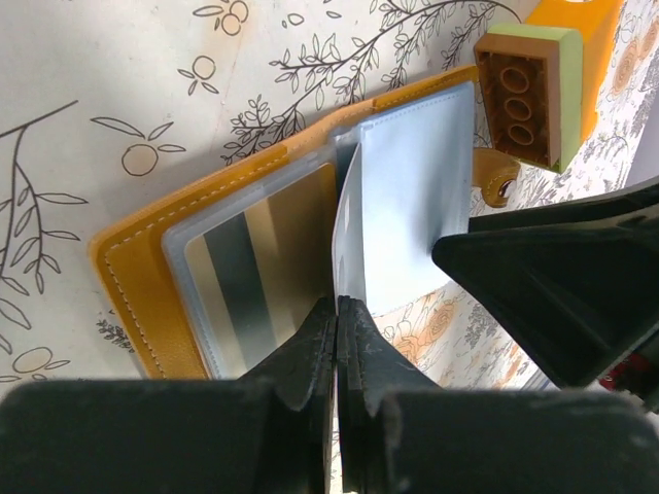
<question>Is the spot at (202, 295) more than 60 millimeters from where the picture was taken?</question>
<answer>Yes</answer>
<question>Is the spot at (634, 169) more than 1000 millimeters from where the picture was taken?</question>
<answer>No</answer>
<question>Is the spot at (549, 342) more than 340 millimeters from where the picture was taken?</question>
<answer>No</answer>
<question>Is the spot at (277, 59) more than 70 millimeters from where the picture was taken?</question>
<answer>Yes</answer>
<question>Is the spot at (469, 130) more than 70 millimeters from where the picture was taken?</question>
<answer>Yes</answer>
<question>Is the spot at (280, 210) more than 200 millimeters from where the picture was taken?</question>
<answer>No</answer>
